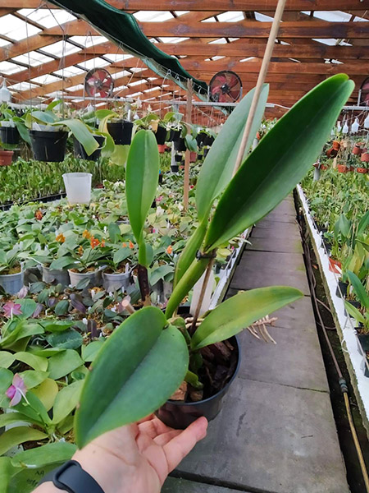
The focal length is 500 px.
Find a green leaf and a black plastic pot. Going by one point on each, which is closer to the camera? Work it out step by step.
Green leaf: at (279, 161), depth ≈ 62.4 cm
Black plastic pot: at (198, 408), depth ≈ 71.6 cm
Compare the depths: 62.4 < 71.6
Answer: green leaf
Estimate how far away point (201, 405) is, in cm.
71.1
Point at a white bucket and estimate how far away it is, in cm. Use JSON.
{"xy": [78, 187], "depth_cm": 225.7}
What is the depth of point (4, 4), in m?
3.12
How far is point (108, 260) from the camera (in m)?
1.49
